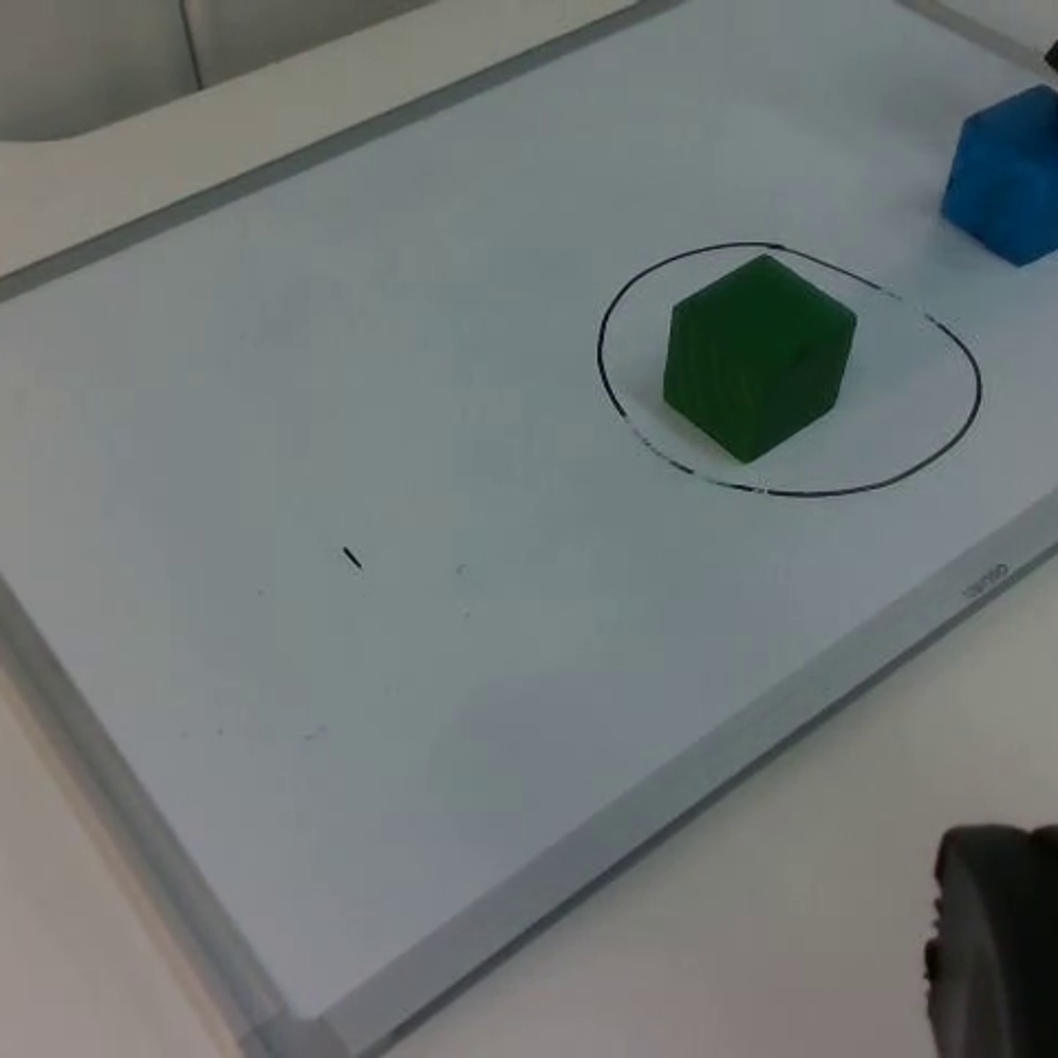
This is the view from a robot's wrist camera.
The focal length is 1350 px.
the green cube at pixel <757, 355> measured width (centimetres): 7
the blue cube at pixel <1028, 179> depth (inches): 23
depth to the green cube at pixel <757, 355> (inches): 20
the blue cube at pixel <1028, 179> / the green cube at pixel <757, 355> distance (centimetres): 17
